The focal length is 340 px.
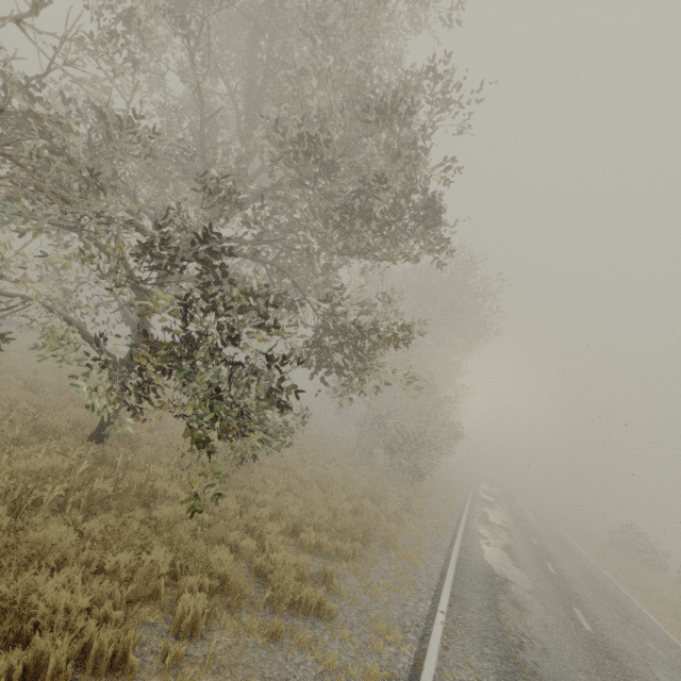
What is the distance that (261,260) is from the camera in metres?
9.97

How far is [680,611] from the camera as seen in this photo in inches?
603

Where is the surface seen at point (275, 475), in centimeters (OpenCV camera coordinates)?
(-244, 503, 1272)

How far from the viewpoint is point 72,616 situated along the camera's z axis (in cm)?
378

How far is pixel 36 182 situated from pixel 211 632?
637 cm

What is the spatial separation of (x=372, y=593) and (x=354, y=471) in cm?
1146

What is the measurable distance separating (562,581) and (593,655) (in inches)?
236

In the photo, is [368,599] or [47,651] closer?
[47,651]

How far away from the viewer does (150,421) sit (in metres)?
12.7

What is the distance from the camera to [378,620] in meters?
6.45

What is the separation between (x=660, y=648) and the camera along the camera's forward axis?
10102 millimetres

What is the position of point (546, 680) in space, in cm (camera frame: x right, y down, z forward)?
(377, 622, 623)

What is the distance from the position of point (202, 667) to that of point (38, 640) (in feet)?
6.03

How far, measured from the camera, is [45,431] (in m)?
8.72

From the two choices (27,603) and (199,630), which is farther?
(199,630)

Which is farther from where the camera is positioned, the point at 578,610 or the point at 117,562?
the point at 578,610

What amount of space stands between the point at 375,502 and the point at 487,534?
19.2 ft

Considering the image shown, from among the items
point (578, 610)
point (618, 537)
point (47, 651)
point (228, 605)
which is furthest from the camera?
point (618, 537)

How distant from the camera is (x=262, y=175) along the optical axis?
48.2 ft

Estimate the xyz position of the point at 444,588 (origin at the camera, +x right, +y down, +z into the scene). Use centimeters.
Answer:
(264, 631, 865)

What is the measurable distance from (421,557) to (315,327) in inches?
303

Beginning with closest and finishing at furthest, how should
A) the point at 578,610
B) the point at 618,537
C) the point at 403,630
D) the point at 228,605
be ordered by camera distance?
the point at 228,605
the point at 403,630
the point at 578,610
the point at 618,537

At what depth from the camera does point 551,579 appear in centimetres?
1265
